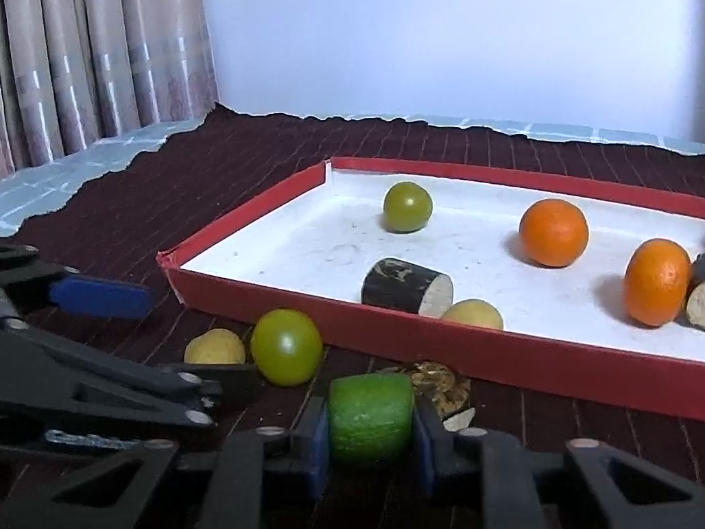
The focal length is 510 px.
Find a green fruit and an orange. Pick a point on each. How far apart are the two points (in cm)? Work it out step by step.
Green fruit: at (287, 348), depth: about 21.3 cm
Orange: at (553, 233), depth: about 27.6 cm
Gap across the image: about 15.0 cm
Depth gap = 27.6 - 21.3 = 6.3 cm
Total distance = sqrt(gap across the image^2 + depth gap^2) = sqrt(15.0^2 + 6.3^2) = 16.3 cm
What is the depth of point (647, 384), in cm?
17.6
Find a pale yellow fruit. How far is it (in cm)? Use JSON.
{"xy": [214, 348], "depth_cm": 21.8}
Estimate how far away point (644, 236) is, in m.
0.315
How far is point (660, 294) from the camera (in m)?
0.213
